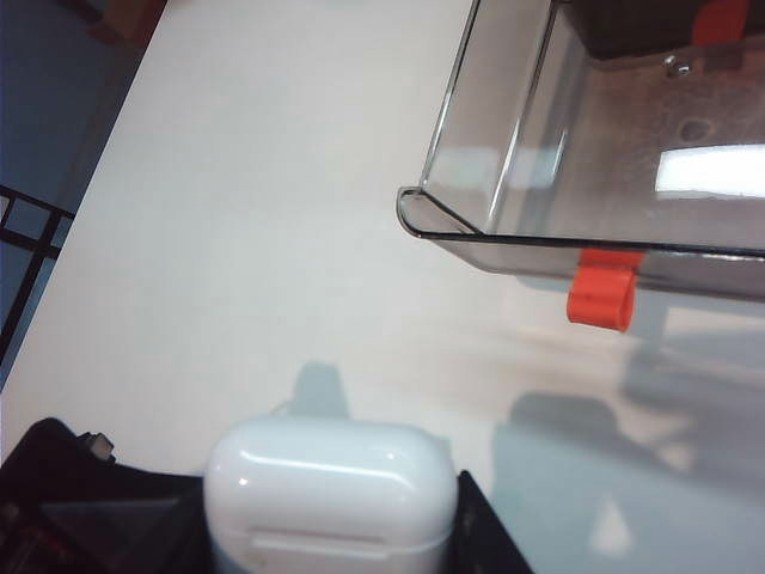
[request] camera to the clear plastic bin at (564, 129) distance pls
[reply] around 26.5 centimeters
